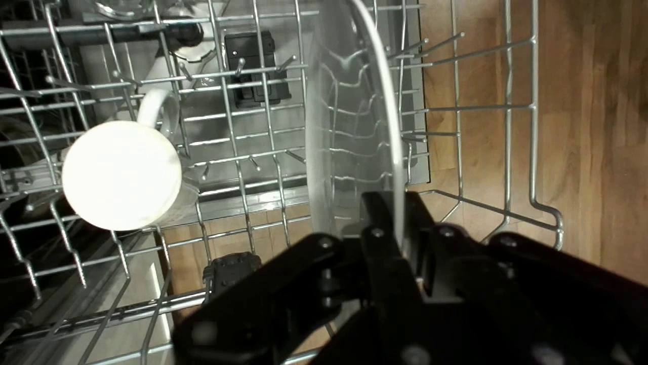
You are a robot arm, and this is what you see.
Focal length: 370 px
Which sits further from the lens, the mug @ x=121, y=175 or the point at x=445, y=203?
The point at x=445, y=203.

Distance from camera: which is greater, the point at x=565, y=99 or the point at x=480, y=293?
The point at x=565, y=99.

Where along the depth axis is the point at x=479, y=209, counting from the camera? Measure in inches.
48.1 inches.

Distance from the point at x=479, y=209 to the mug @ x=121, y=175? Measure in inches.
45.4 inches.

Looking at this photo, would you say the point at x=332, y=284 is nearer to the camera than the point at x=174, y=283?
Yes.

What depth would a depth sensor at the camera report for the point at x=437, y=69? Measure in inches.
42.9 inches.

